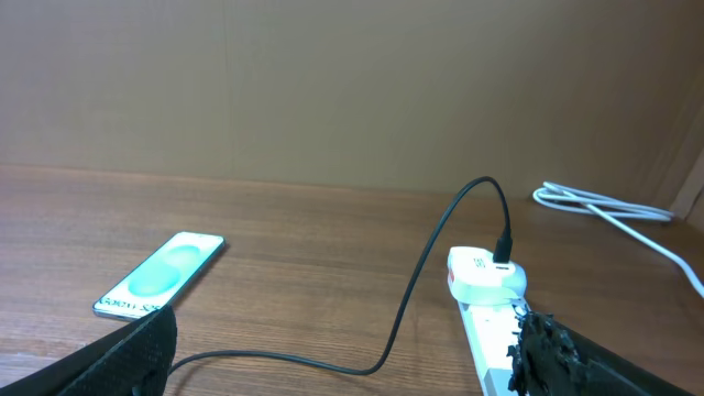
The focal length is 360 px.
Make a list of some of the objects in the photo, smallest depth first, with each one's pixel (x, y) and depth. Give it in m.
white power strip: [491, 330], 0.313 m
white cable: [551, 195], 0.597 m

